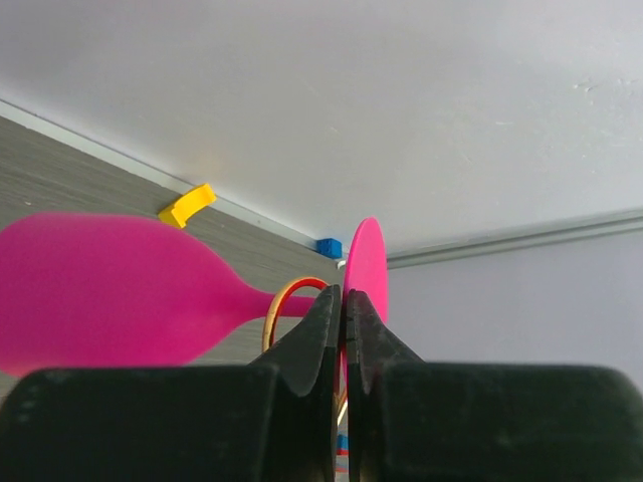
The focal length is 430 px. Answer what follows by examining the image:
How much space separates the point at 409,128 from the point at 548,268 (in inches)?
19.68

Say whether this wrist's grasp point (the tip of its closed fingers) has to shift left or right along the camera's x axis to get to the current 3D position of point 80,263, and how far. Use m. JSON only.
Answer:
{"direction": "left", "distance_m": 0.105}

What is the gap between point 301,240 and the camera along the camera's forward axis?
0.793 m

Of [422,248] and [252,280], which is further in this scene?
[422,248]

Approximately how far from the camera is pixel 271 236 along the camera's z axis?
70.4cm

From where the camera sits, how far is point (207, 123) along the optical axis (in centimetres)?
46.3

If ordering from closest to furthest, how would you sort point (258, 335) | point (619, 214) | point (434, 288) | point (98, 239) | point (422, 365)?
point (422, 365) → point (98, 239) → point (258, 335) → point (619, 214) → point (434, 288)

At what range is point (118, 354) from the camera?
0.590 feet

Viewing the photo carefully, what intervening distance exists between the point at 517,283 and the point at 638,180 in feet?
0.952

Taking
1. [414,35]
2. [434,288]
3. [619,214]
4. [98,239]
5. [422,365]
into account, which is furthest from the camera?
[434,288]

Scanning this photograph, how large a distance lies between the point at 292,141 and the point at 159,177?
17.2 centimetres

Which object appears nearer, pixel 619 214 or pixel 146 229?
pixel 146 229

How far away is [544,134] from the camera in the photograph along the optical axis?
0.486m

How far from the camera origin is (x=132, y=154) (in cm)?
51.0

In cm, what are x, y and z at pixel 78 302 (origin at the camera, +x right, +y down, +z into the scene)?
(-9.7, 2.5, 17.9)

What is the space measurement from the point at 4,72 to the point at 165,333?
34.2 cm

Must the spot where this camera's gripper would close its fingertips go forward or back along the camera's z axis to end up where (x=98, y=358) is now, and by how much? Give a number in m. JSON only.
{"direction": "forward", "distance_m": 0.031}

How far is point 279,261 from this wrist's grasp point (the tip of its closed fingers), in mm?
569

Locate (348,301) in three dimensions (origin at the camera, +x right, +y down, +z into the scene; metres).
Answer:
(0.008, 0.018, 0.127)

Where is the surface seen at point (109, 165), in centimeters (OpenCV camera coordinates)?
(-23.0, -8.2, 48.4)

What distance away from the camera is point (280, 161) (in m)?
0.545

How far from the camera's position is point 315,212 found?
0.709 meters

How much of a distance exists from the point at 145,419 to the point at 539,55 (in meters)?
0.429

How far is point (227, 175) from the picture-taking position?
579mm

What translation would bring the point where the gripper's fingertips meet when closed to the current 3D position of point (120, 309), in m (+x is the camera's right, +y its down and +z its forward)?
(-0.087, 0.009, 0.029)

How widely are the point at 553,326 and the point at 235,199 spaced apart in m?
0.608

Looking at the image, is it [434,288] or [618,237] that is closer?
[618,237]
